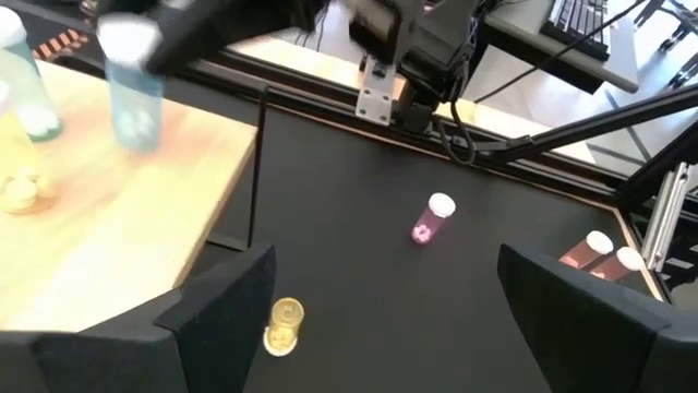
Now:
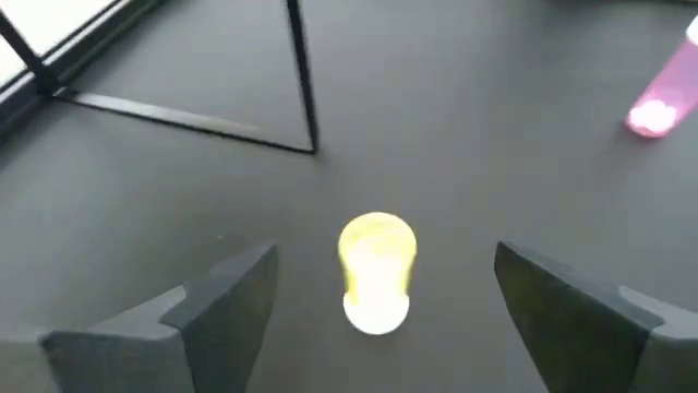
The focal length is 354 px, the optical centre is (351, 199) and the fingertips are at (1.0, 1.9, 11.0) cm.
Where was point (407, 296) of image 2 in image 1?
[296, 337]
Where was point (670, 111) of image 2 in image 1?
[428, 231]
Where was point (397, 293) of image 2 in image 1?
[293, 335]
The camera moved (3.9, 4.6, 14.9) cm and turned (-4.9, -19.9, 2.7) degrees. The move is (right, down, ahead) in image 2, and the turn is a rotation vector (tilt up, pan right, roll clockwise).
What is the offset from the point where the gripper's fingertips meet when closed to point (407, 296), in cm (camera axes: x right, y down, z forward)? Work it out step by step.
Match in image 1: (296, 337)
Lens distortion: small, but the shift is too small to rely on once the turn is undone
Depth by eye ≈ 14.9 cm
Right of the camera = (x − centre x) × depth / focal length = (407 − 351) × 14.9 / 354 = 2.4 cm
Down from the camera = (y − centre y) × depth / focal length = (296 − 199) × 14.9 / 354 = 4.1 cm
From the fingertips = (right, down, depth) − fingertips = (2.4, 4.1, 14.9) − (1.0, 1.9, 11.0) = (1.4, 2.2, 3.9) cm
Would the fingertips close on that exact spot? no
